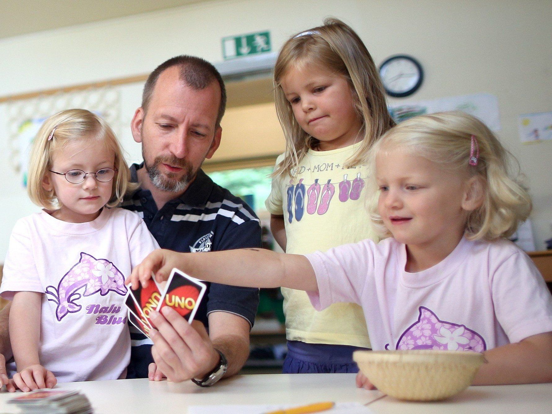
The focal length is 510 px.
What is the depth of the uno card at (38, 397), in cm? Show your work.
Endpoints: (12, 397), (74, 395)
True size: about 10.2 cm
Apparent size = sqrt((74 - 12)^2 + (397 - 395)^2) = 62 px
Depth = focal length * true size / apparent size = 510 * 10.2 / 62 = 83.9 cm
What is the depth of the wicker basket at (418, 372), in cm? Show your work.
Endpoints: (354, 360), (483, 360)
True size: about 20.8 cm
Apparent size = 483 - 354 = 129 px
Depth = focal length * true size / apparent size = 510 * 20.8 / 129 = 82.2 cm
